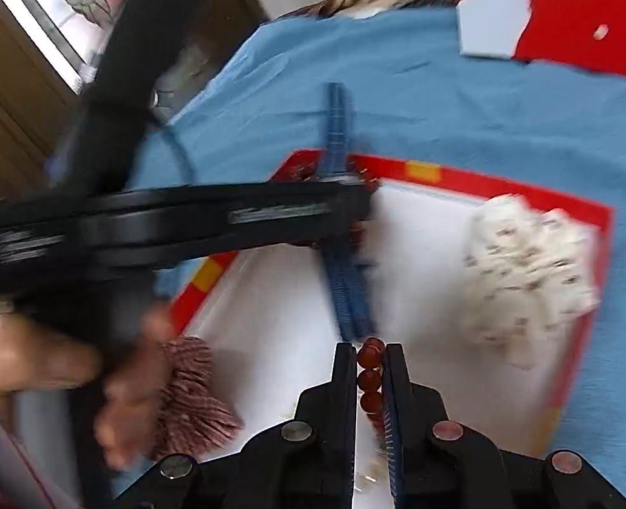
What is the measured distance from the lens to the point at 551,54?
29.5cm

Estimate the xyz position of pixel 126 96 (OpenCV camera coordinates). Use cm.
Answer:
(-5.6, -4.6, 9.8)

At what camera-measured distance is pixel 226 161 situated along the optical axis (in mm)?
445

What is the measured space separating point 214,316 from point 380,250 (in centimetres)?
14.0

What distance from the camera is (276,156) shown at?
0.399 meters

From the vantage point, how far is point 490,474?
2.31 inches

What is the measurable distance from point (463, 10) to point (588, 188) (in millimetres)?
257

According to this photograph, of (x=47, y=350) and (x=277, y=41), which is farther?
(x=277, y=41)

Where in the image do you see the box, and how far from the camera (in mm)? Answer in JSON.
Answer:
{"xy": [599, 272], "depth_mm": 159}

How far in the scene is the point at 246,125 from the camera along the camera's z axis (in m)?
0.483

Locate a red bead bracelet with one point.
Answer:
(372, 376)

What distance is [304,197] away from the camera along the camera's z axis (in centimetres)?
12.2

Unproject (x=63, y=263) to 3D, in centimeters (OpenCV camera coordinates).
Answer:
(-6.5, 0.2, 8.5)

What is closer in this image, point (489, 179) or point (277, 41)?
point (489, 179)

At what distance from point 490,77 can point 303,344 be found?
1.016 feet

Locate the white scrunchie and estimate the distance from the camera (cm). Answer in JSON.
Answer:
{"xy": [527, 289], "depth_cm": 16.2}

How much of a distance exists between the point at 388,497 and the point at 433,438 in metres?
0.126

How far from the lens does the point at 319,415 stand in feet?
0.278

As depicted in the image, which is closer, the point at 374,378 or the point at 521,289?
the point at 374,378

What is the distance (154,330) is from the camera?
13.2 cm
